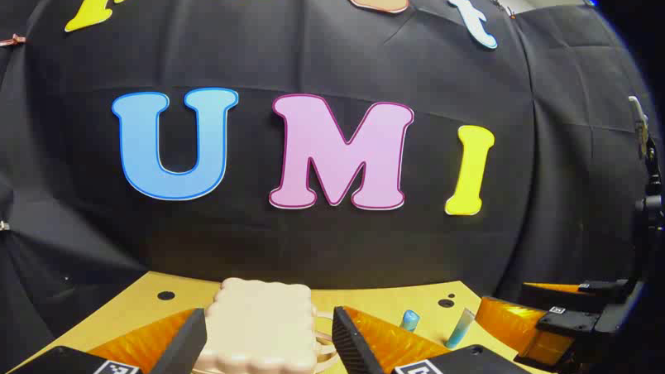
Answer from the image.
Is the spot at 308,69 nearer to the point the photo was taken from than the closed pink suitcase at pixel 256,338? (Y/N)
N
